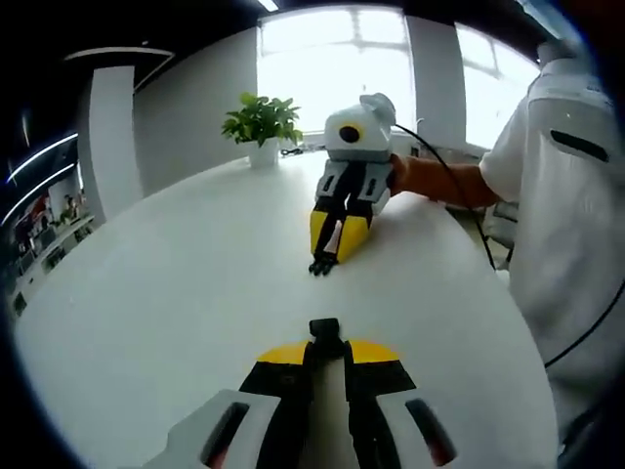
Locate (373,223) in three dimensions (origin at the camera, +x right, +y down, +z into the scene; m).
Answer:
(0.073, -0.031, 0.286)

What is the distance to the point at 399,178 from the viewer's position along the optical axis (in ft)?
0.860

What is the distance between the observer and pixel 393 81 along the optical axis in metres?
1.650

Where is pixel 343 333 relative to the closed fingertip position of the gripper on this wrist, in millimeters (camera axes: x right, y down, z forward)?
(18, 12, 14)

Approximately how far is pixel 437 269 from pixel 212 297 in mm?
224

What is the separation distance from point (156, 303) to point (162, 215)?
1.221 feet

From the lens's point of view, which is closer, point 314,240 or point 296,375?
point 296,375

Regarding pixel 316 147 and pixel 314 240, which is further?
pixel 316 147

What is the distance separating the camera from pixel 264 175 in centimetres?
65.1

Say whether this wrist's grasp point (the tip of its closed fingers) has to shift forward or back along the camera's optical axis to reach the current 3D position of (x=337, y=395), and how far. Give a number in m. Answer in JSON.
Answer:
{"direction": "back", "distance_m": 0.027}

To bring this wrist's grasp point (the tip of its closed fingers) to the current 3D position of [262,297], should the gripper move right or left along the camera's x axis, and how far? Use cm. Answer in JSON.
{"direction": "left", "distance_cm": 5.0}

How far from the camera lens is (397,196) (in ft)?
1.261

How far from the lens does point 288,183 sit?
1.719ft

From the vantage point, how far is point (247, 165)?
3.086ft

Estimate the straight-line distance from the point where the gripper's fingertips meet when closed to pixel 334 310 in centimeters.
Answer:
3.6

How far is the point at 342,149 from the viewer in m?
0.228

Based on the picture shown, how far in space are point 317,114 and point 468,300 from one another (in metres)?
2.382

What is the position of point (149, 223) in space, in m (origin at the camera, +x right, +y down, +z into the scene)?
(-0.423, -0.054, 0.378)

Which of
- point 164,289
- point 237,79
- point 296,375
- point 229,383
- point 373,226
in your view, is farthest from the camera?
point 237,79

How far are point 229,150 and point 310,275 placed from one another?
2.382 meters

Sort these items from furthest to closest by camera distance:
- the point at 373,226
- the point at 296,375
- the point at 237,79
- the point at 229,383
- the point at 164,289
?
1. the point at 237,79
2. the point at 373,226
3. the point at 164,289
4. the point at 229,383
5. the point at 296,375

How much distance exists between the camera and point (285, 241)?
0.256 meters

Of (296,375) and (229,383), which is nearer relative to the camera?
(296,375)

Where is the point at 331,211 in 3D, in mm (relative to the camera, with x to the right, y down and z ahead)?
(11, -37, 224)

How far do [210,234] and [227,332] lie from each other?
198 millimetres

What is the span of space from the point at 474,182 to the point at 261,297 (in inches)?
15.18

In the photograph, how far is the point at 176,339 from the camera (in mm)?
127
